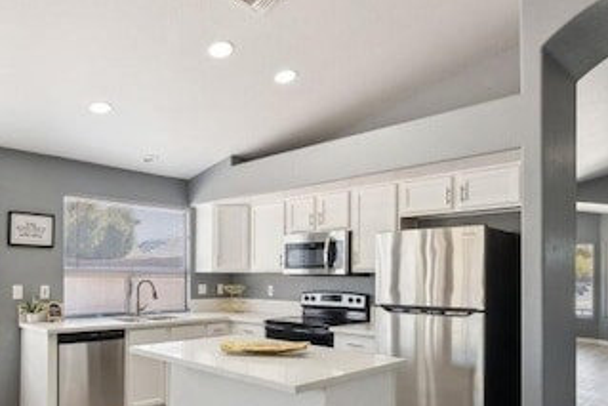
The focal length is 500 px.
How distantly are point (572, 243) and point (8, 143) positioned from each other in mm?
4346

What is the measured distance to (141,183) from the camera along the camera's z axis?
500cm

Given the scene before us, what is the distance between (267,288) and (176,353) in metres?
2.94

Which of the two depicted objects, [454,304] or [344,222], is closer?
[454,304]

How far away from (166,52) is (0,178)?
1925mm

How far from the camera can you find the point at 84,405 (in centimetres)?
361

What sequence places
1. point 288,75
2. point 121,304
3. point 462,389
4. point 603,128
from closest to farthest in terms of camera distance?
point 462,389, point 288,75, point 121,304, point 603,128

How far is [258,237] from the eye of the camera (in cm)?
509

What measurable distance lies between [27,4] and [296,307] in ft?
11.7

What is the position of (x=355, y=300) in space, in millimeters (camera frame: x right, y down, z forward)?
(438, 900, 4515)

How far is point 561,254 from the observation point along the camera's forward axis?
11.3 ft

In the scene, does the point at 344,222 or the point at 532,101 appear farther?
the point at 344,222

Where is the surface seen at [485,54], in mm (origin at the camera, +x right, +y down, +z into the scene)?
(1325, -1081, 4266)

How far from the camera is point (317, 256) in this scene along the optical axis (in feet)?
14.7

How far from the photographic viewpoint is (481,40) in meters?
4.05

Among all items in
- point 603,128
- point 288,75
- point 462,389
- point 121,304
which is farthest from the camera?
point 603,128

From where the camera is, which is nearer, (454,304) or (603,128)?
(454,304)

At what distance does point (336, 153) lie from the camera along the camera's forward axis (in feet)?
14.3

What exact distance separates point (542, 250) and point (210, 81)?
8.03 feet

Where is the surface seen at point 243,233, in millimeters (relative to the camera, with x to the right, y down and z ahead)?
(-666, 341, 5181)

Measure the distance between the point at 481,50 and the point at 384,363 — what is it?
9.05ft

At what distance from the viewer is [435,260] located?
3455mm

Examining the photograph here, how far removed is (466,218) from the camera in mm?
4165
